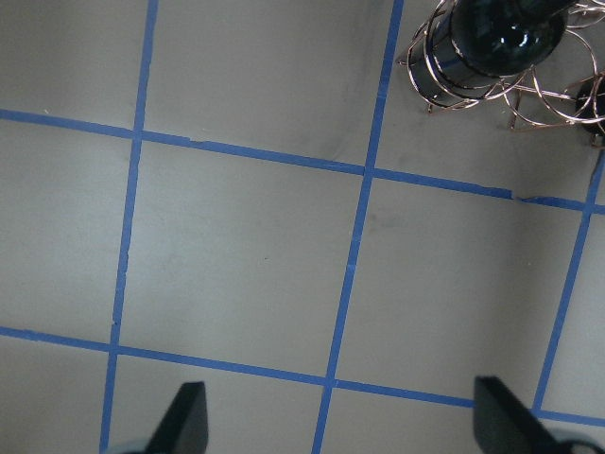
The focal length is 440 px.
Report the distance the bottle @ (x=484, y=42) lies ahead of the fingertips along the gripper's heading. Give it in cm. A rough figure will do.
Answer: About 14 centimetres
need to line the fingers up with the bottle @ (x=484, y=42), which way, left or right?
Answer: Right
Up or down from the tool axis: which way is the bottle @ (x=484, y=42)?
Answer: Up
